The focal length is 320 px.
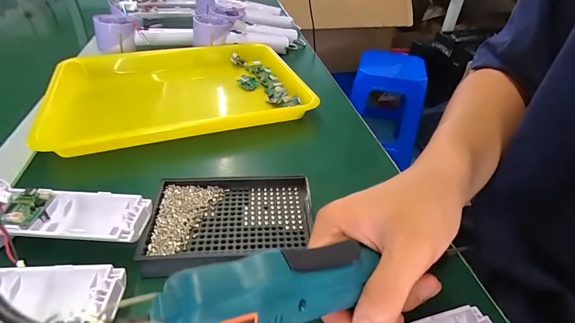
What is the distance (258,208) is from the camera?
28.6cm

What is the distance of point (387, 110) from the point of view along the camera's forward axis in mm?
1779

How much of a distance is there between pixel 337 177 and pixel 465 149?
25.7cm

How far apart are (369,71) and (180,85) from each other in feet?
3.02

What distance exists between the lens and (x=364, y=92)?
4.061 ft

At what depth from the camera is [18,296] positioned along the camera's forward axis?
20.3cm

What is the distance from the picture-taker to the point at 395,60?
1355 mm

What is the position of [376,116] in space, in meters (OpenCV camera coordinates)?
(0.499, -0.253, 1.776)

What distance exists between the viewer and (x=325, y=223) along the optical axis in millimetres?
205

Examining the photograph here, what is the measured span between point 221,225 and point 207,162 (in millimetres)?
149

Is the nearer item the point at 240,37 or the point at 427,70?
the point at 240,37

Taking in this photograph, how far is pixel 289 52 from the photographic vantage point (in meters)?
0.62

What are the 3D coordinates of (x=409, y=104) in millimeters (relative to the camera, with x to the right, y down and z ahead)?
(483, -228, 1252)

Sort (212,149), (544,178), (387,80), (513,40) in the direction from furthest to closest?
(387,80), (212,149), (513,40), (544,178)

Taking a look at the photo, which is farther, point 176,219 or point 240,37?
point 240,37

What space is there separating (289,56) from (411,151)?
88.5 centimetres

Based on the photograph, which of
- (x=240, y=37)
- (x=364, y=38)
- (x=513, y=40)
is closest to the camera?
(x=513, y=40)

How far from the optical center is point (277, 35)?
0.63m

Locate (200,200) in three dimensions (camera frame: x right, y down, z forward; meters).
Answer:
(-0.079, 0.036, 0.287)

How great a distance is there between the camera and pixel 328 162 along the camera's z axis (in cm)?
47.0

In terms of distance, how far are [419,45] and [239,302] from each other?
60.61 inches

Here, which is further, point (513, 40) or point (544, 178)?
point (513, 40)

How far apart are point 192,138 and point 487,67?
0.34 meters
